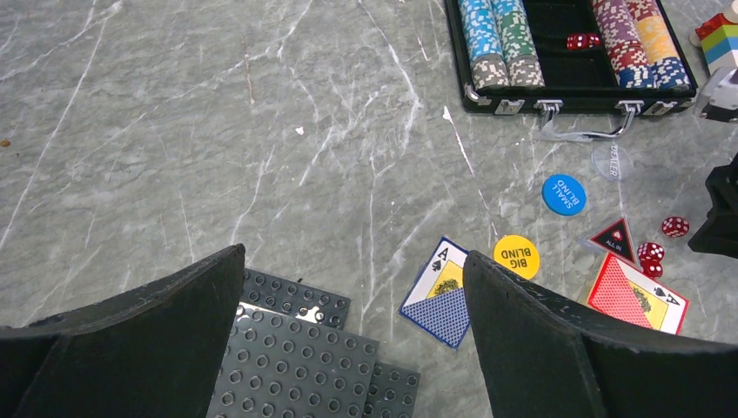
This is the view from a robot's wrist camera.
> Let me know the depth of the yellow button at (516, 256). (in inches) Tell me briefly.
15.6 inches from the camera.
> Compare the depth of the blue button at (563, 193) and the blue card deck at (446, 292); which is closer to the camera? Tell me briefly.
The blue card deck, I think.
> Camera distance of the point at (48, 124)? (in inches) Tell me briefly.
I'd estimate 16.0 inches.
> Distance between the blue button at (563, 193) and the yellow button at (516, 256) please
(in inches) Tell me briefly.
Estimated: 4.0 inches.
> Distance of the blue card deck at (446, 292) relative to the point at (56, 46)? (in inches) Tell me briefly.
My estimate is 20.8 inches.
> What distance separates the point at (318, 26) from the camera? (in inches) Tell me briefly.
Looks like 19.2 inches.
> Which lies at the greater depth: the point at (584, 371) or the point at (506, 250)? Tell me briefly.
Probably the point at (506, 250).
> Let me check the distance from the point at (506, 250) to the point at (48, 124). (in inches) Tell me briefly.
Around 20.3 inches.
